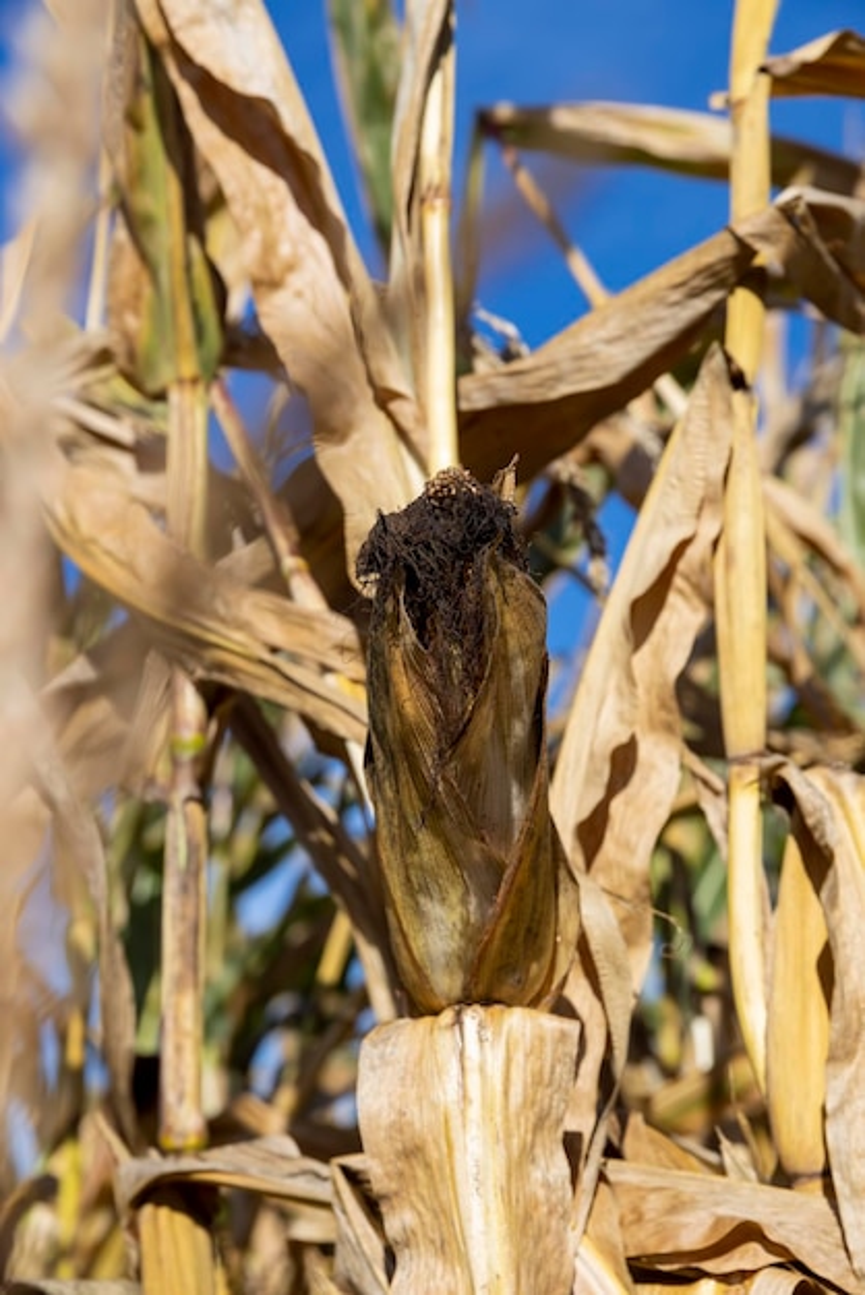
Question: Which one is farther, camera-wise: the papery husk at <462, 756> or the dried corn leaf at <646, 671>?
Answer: The dried corn leaf.

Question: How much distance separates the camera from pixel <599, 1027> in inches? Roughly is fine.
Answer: About 39 inches.

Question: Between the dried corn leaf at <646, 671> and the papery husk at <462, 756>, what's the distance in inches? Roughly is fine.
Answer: About 11 inches.

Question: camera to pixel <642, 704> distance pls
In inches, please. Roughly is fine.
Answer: About 42 inches.

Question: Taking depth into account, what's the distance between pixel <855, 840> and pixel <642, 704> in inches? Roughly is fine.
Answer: About 5 inches.

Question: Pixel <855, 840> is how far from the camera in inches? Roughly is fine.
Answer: About 38 inches.

